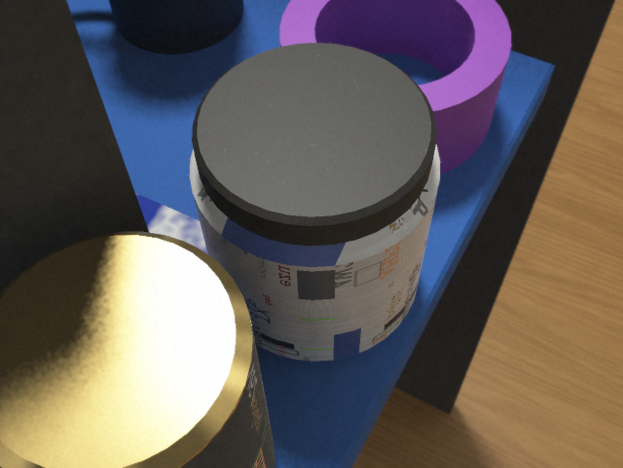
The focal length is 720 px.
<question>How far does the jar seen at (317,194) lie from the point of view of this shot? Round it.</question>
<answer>around 22 cm</answer>
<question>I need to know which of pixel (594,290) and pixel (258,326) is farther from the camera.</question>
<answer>pixel (594,290)</answer>
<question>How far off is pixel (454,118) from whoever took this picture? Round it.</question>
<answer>around 32 cm</answer>
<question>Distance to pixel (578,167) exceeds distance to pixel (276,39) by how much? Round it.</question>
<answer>around 99 cm</answer>
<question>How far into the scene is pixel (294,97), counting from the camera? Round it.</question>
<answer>around 25 cm</answer>
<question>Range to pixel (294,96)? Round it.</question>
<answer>around 25 cm</answer>
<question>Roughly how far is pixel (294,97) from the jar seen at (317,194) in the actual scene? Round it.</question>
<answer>around 4 cm</answer>
